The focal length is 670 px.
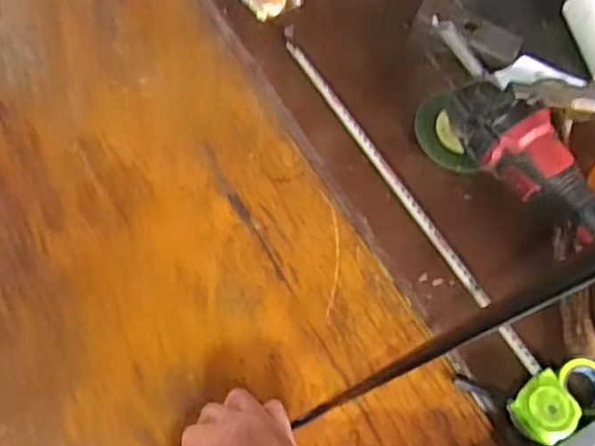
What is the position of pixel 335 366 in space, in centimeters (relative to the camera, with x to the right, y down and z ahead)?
(3.6, 14.4, 65.6)

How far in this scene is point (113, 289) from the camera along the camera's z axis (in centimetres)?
66.7

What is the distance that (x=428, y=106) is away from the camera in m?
0.78

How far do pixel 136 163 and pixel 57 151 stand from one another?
8.6cm

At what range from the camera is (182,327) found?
0.66m

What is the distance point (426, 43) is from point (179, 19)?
293 mm

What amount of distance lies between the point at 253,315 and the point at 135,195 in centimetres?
18.1

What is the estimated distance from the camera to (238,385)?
0.64m

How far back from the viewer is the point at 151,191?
0.71 meters

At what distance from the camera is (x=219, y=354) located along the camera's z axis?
2.132ft

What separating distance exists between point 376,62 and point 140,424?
48.4cm

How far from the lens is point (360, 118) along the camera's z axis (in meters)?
0.78

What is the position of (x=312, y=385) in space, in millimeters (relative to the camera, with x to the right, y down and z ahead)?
(14, 160, 644)

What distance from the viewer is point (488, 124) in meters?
0.70

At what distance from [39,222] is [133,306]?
0.14 meters

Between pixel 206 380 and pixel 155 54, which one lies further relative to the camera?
pixel 155 54

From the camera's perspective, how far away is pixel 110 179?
2.347ft

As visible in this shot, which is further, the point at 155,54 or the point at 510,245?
the point at 155,54

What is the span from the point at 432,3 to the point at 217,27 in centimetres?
25.5

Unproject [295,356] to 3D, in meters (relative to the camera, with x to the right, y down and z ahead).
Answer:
(-0.003, 0.133, 0.653)

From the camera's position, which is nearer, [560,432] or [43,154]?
[560,432]

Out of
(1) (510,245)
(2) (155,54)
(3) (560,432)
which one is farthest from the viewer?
(2) (155,54)

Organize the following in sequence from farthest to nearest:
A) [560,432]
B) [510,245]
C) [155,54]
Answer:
[155,54] → [510,245] → [560,432]
